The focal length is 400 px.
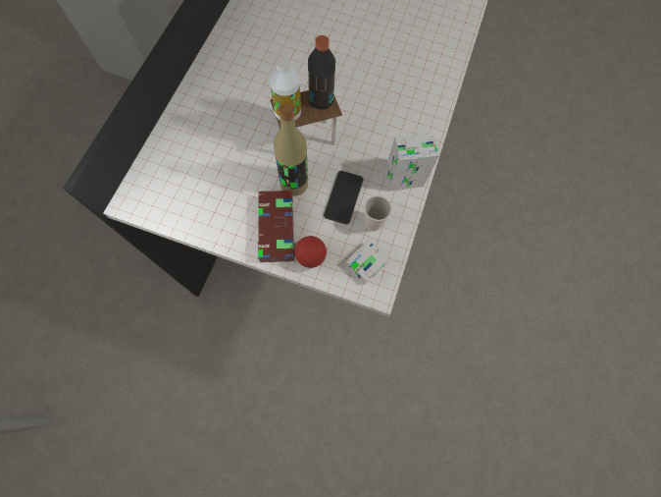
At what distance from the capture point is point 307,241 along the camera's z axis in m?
0.978

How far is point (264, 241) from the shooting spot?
1009 millimetres

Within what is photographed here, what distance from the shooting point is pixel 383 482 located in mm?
1660

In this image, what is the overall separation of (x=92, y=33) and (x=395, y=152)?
188.8 cm

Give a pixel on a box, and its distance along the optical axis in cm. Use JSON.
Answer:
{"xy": [367, 261], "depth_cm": 101.0}

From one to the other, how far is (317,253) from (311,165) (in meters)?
0.291

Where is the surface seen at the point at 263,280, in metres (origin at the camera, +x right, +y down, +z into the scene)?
(-0.322, 0.152, 1.944)

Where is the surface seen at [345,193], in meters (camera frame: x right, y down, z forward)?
(0.041, -0.150, 1.096)

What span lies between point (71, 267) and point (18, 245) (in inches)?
11.34

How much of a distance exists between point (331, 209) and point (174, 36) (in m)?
0.627

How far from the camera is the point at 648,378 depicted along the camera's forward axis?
183.9 centimetres

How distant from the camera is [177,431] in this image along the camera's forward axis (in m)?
1.705

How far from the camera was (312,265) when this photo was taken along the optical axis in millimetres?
984

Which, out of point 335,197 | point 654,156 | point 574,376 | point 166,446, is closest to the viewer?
point 335,197

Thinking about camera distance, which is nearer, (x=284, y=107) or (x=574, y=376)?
(x=284, y=107)

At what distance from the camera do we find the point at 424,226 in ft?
6.783

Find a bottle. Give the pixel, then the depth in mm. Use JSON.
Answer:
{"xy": [285, 86], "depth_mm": 910}

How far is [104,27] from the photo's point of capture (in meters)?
1.977

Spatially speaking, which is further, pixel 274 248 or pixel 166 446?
pixel 166 446
